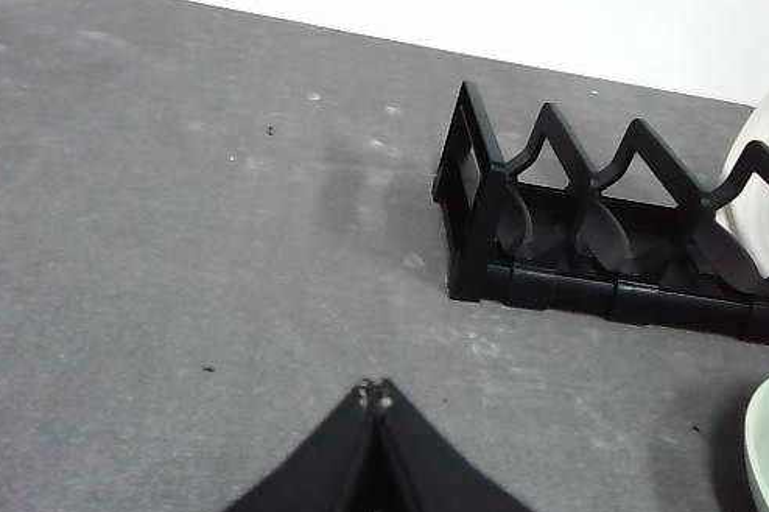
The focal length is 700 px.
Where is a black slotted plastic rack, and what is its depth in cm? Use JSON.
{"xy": [572, 248], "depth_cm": 41.4}
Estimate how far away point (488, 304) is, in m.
0.370
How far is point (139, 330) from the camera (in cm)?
30.3
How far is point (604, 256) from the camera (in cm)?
39.6
